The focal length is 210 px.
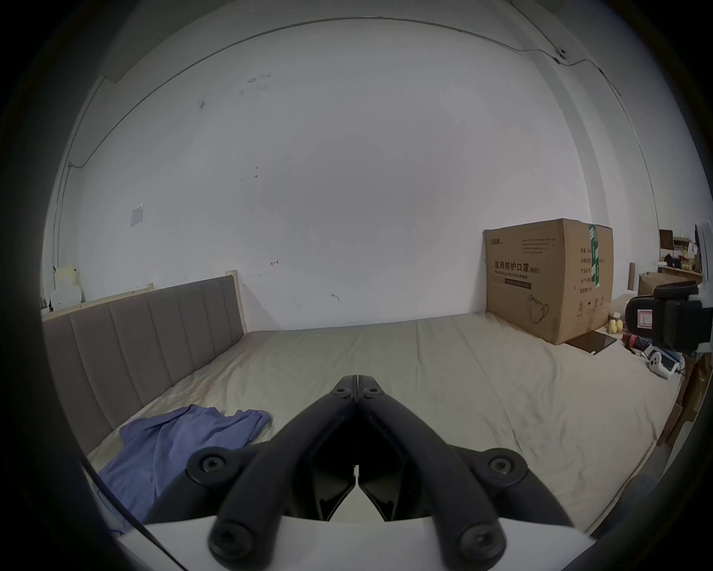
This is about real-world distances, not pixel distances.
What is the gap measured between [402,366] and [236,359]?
0.688 metres

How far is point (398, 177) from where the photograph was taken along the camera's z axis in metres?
1.062

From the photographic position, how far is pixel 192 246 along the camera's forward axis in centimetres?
112.6

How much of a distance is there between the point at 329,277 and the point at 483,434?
100.3 centimetres

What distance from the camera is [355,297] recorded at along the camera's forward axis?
1167mm

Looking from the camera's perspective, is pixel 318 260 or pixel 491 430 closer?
pixel 491 430

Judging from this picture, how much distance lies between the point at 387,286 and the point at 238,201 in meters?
1.035

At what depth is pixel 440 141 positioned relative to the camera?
3.304 ft

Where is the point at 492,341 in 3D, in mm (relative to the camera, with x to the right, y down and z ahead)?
(566, 230, 742)

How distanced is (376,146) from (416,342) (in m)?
1.061

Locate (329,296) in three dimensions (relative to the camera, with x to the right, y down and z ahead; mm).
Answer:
(-156, 59, 1168)

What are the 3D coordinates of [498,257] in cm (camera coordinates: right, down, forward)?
(79.1, -16.3, 100.2)

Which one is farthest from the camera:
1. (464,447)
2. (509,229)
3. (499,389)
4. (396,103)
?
(396,103)

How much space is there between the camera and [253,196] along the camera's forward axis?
1.087 m

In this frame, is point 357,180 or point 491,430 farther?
point 357,180

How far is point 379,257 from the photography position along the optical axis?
113.6 centimetres

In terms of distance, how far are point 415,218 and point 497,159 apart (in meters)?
0.747

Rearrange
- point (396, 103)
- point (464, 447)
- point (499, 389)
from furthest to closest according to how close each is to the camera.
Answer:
point (396, 103) > point (499, 389) > point (464, 447)

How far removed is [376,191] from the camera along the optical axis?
107.9 cm

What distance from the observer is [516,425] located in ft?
1.014

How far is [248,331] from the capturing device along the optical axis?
1.197 metres

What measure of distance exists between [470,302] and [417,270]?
0.407m
